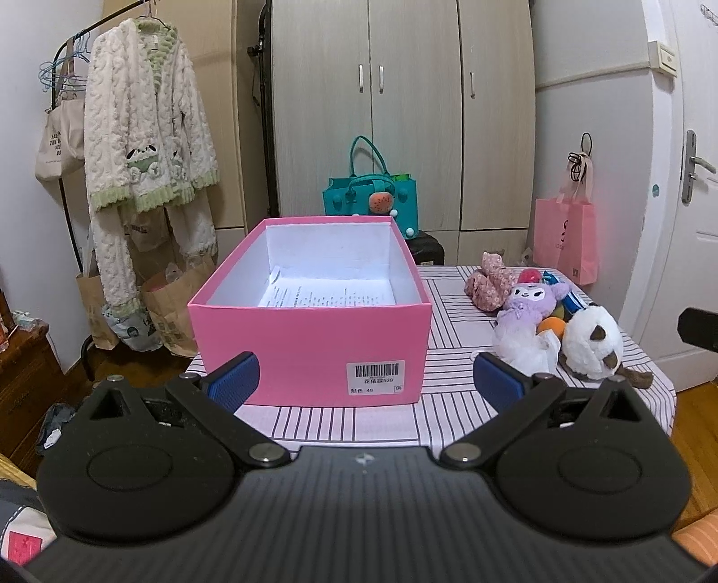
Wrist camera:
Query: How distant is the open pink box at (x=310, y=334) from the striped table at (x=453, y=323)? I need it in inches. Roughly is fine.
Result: around 9 in
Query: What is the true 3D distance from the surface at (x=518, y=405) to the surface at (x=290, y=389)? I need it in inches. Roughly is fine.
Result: around 10 in
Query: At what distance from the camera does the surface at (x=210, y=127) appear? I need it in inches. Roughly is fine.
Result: around 45 in
